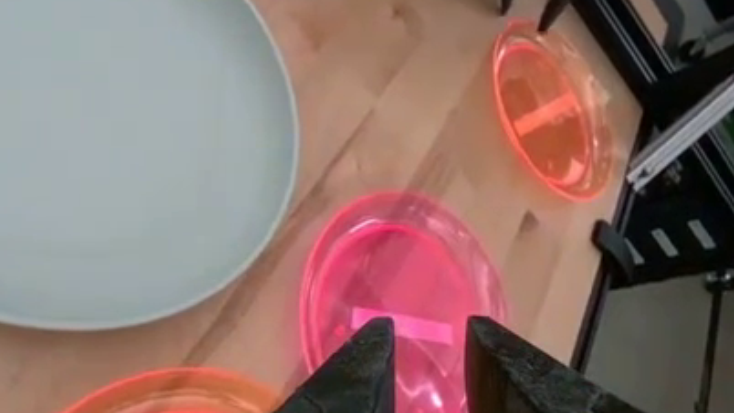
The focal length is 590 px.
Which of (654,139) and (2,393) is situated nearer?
(2,393)

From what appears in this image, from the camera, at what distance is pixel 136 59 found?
280 mm

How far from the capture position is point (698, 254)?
0.696 meters

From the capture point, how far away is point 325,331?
0.300 m

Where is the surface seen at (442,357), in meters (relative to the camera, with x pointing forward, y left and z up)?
(0.344, -0.045, -0.089)

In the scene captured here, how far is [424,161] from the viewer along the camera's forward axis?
15.19 inches

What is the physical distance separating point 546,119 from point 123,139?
1.132 feet

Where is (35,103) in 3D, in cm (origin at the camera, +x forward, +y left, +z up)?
(24.7, 13.6, 4.2)

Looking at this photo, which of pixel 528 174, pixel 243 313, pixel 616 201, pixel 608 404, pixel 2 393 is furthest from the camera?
pixel 616 201

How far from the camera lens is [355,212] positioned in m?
0.336

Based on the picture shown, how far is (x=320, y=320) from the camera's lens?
0.300 meters

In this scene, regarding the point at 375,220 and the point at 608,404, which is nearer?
the point at 608,404

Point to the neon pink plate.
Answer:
[400, 320]

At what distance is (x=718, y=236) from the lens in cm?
67.2

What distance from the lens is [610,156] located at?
1.765ft

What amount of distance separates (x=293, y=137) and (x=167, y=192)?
0.065m

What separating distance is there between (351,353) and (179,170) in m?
0.213

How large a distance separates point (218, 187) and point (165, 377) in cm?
9.3
